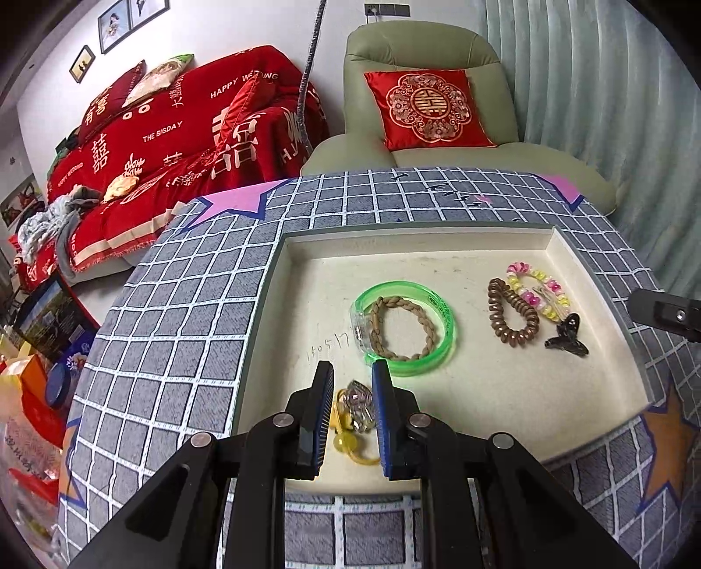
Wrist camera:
Measured in 3D, the distance from the black hair clip @ <567, 337> to the grey checked tablecloth @ <175, 328> is 346 mm.
Measured in 3D, the distance from the red cover @ <175, 131> to the shallow cream tray @ <280, 262> is 1525 mm.
Measured in 3D, the distance from pixel <477, 331> to pixel <180, 105> is 1707 mm.
Measured in 3D, the distance from pixel <562, 287> to pixel <177, 228> is 529 mm.
Measured in 3D, the distance from pixel <229, 155> to pixel <269, 414> is 814 mm.
